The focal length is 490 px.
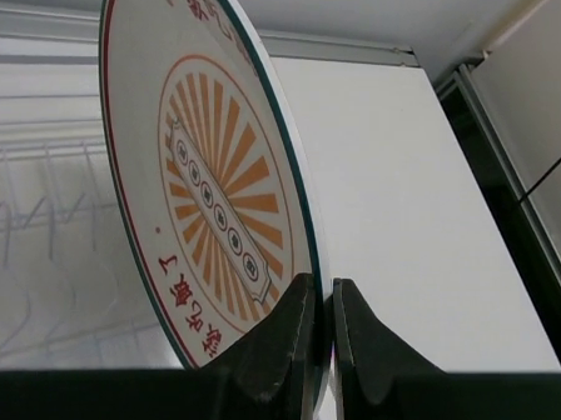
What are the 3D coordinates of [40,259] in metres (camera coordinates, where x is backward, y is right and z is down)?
(-0.410, -0.190, 0.040)

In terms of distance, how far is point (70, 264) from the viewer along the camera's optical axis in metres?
0.417

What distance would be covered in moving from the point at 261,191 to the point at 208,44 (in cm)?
5.7

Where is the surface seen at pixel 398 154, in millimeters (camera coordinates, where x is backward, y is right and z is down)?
(-641, 157, -74)

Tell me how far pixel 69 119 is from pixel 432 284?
1.380 feet

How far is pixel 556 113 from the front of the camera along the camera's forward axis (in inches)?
30.47

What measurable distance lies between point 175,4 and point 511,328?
22.24 inches

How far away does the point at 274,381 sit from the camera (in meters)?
0.072

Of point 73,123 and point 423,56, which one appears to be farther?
point 423,56

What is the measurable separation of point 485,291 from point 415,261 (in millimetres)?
111

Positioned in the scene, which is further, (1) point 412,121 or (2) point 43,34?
(1) point 412,121

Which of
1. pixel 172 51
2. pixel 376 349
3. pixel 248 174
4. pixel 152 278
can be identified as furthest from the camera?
pixel 152 278

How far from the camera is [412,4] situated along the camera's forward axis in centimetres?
72.5

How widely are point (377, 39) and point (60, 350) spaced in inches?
24.92

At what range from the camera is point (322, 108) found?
0.619 metres

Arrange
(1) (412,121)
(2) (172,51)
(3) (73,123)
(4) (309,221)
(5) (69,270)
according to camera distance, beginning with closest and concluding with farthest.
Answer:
(4) (309,221) → (2) (172,51) → (5) (69,270) → (3) (73,123) → (1) (412,121)

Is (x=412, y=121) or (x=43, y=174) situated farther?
(x=412, y=121)

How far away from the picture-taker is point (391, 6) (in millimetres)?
713

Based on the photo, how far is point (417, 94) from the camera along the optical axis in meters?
0.718

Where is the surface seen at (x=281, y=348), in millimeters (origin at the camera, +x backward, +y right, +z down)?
(-90, 0, 25)

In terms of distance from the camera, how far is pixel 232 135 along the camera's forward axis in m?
0.186

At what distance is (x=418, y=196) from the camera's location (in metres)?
0.621

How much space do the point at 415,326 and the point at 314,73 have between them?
1.126 feet
